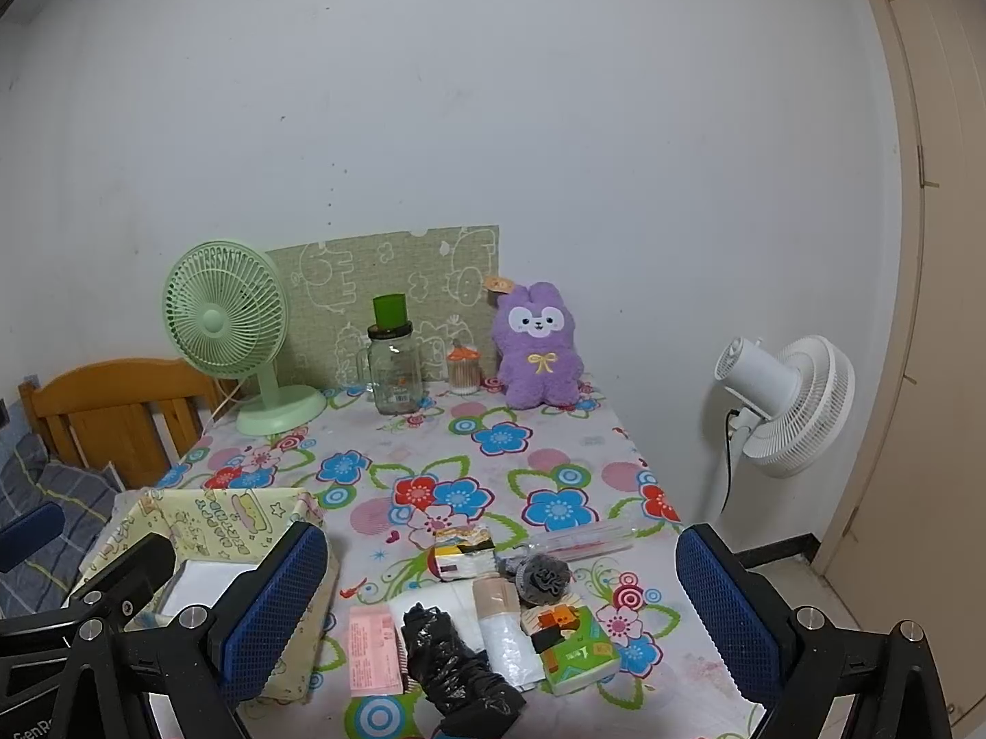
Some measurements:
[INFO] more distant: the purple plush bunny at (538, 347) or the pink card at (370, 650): purple plush bunny
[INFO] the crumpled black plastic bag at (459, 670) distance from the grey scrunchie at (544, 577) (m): 0.094
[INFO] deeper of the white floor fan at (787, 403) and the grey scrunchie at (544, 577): white floor fan
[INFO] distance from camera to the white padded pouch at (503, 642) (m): 0.267
